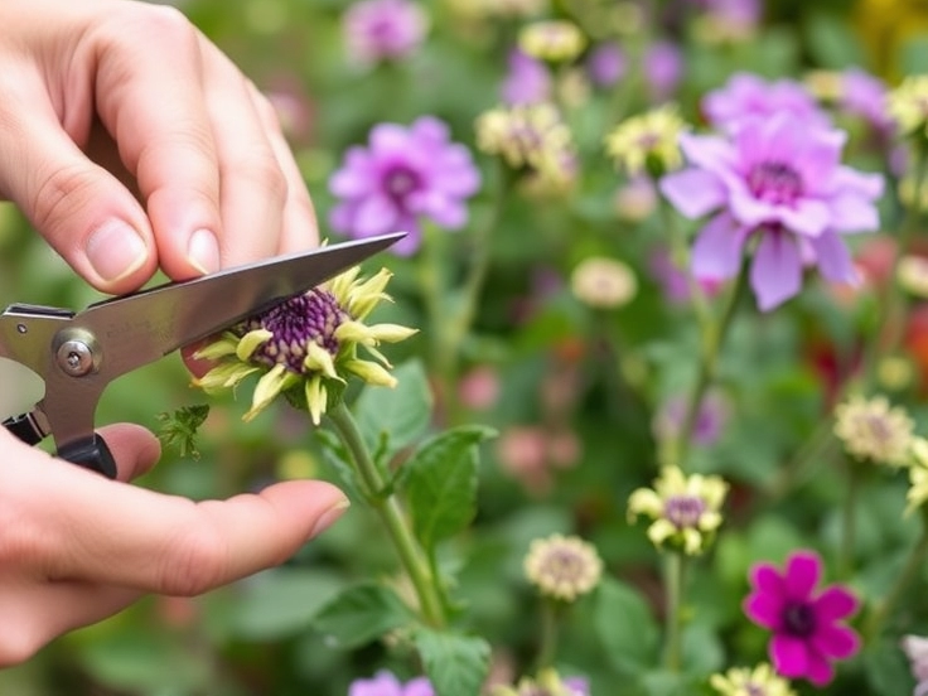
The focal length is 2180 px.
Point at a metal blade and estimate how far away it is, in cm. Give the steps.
Position in the image: (211, 301)
Endpoints: (100, 341), (401, 235)
Size in pixels = sqrt((401 - 100)^2 + (341 - 235)^2) = 319 px
Real size ≈ 8.2 cm
Depth = focal length * real size / size in pixels = 2180 * 8.2 / 319 = 56.0 cm
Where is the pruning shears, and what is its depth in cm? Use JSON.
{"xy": [110, 338], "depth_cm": 57.1}
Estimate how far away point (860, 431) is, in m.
0.696
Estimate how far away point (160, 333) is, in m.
0.567
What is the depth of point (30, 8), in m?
0.646
